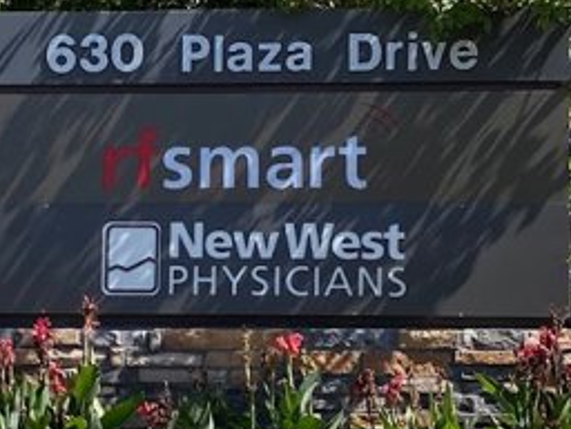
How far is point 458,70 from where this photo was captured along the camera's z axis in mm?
8745

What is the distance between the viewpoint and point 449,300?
8.53 meters

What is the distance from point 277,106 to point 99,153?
1.12 metres

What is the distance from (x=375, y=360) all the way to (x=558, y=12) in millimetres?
2333

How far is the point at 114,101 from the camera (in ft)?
29.0

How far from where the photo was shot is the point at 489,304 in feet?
27.9

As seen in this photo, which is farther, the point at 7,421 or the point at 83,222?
the point at 83,222

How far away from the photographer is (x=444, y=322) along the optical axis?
8.54 meters

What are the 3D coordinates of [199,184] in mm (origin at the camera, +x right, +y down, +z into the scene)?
(-516, -180, 8769)

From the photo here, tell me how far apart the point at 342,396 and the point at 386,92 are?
1.82 m

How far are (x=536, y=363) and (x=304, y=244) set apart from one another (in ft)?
5.62

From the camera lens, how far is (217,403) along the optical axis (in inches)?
319

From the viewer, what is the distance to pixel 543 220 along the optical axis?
856 centimetres

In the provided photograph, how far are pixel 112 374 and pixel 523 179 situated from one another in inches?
104

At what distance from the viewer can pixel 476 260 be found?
8.56 m

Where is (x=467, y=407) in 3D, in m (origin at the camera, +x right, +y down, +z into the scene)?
(1.03, 1.09, 8.29)

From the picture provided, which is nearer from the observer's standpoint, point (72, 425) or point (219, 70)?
point (72, 425)

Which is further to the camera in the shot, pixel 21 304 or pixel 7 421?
pixel 21 304

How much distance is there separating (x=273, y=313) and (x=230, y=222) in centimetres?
60

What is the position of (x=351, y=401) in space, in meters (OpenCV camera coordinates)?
(0.37, 1.06, 8.32)

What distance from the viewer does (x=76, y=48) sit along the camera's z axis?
8.91 metres
